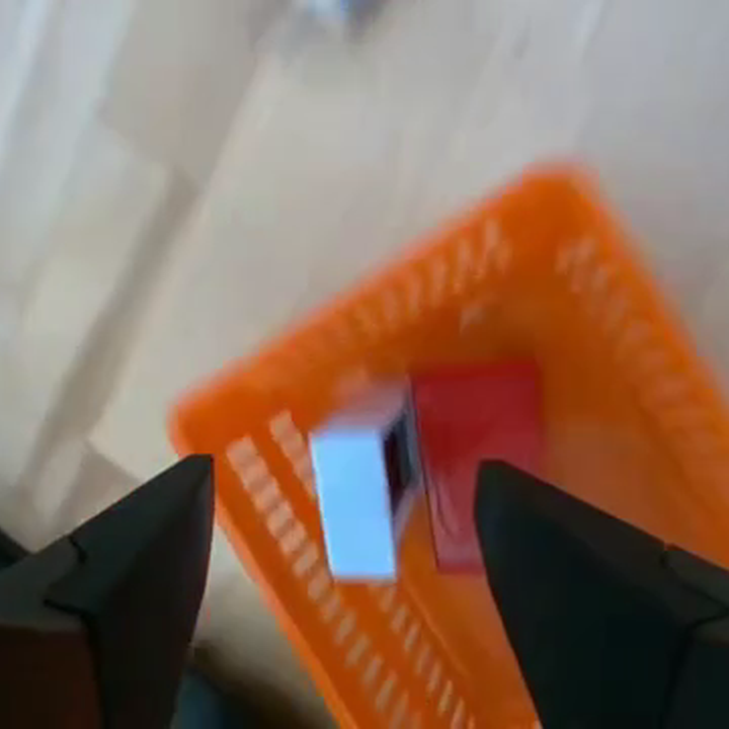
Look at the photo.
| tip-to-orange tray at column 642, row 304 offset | 64mm to the right, 23mm up, 34mm forward |
